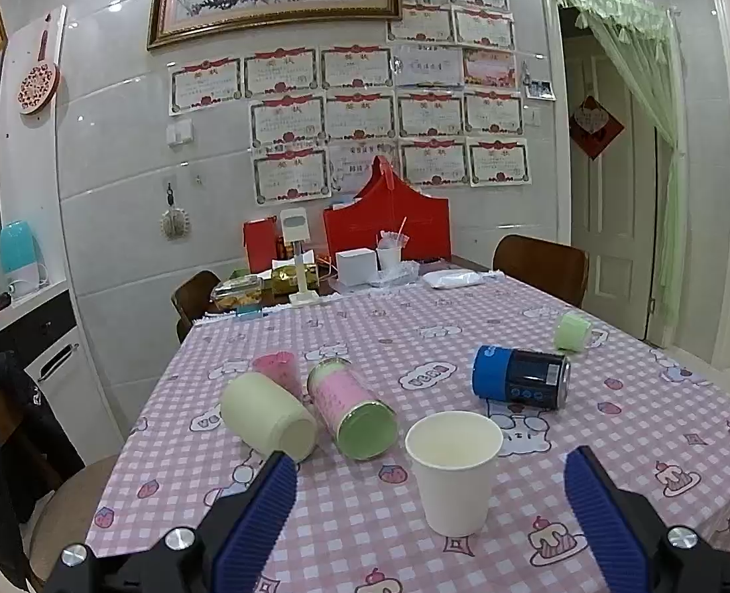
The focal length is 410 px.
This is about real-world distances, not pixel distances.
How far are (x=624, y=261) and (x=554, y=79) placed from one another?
50.48 inches

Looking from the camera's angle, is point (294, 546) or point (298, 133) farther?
point (298, 133)

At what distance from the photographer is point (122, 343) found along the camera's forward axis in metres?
1.460

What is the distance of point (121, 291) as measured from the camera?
1414 millimetres

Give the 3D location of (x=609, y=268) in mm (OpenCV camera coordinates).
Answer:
(1545, -215, 2278)

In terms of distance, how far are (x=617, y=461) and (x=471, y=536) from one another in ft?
0.579

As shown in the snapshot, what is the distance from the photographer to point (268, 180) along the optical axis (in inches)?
56.46

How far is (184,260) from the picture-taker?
1441mm

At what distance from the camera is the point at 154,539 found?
30.5 cm

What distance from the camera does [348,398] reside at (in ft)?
1.338

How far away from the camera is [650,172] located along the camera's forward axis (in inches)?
74.74

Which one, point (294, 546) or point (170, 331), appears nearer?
point (294, 546)

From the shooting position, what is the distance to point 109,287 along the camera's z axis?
1.401 meters

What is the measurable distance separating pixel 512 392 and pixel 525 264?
814 mm

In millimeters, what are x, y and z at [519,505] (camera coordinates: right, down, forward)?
(132, 183, 307)

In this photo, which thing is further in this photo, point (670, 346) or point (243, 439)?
point (670, 346)

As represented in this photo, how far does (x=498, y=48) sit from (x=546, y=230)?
0.845 metres
